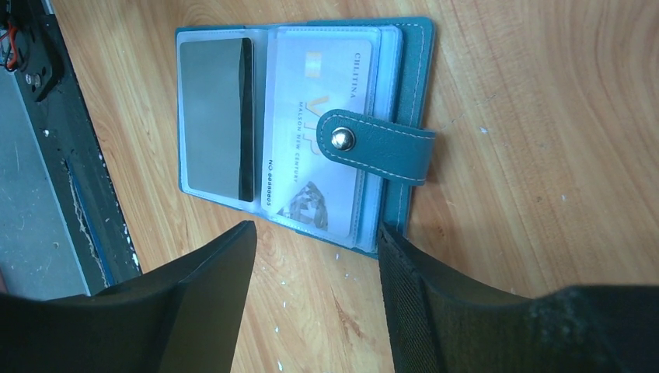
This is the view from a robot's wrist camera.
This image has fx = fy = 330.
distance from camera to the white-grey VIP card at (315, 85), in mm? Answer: Its depth is about 148 millimeters.
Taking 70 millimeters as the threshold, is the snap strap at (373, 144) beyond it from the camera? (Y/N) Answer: Y
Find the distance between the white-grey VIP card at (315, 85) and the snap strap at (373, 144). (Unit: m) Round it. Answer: Best guess: 0.04 meters.
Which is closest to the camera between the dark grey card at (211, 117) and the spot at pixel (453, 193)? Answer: That would be the spot at pixel (453, 193).
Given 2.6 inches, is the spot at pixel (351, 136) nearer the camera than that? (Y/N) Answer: N
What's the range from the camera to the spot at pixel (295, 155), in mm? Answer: Approximately 161 millimeters.
